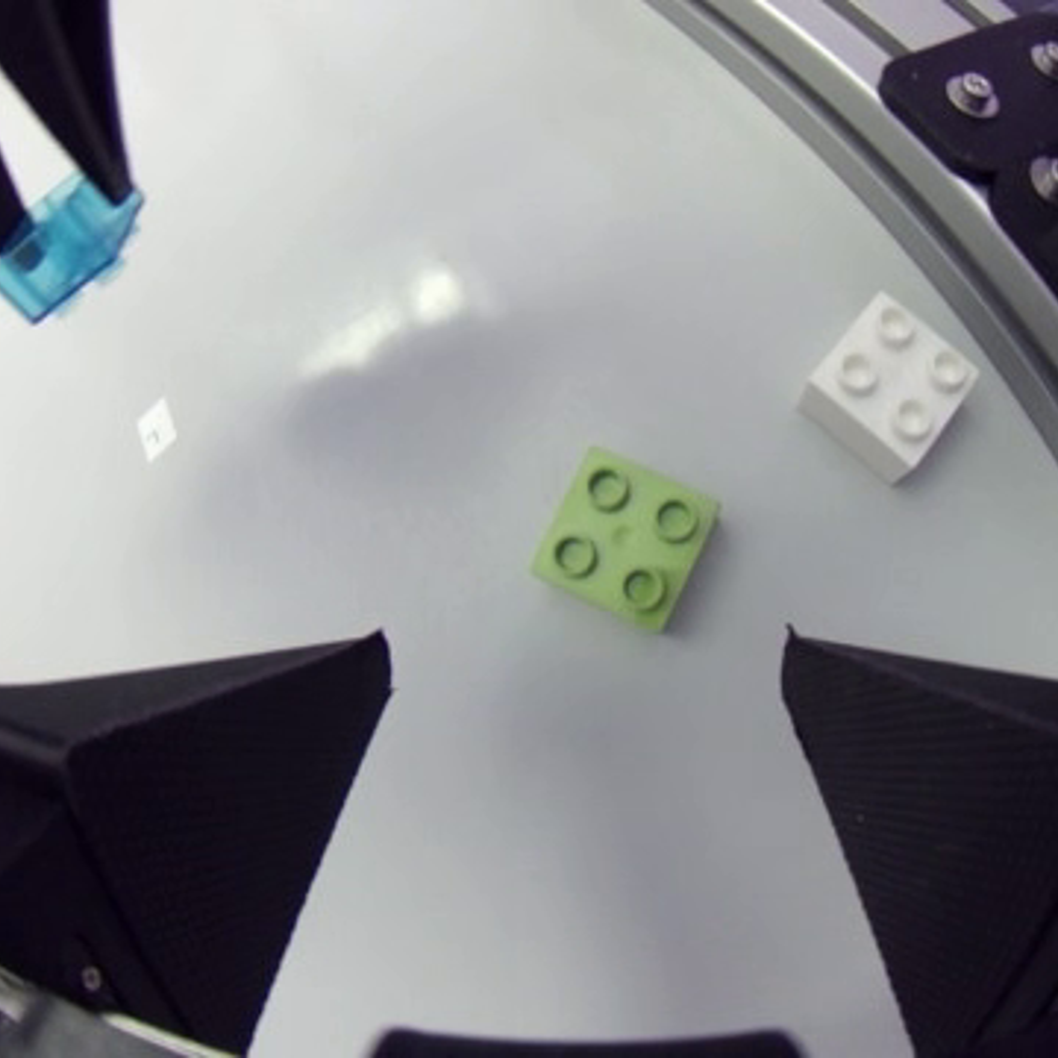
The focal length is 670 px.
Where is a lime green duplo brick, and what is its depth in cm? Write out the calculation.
Position in the image: (633, 524)
Edge pixels: (593, 603), (658, 474)
Span in the image = √((658 - 593)² + (603 - 474)²) = 144 px
Real span ≈ 3.1 cm
Depth = focal length · real span / span in the image = 670 · 3.1 / 144 = 14.4 cm
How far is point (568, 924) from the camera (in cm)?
14.2
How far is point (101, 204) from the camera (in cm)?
11.2
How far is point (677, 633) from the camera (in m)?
0.154
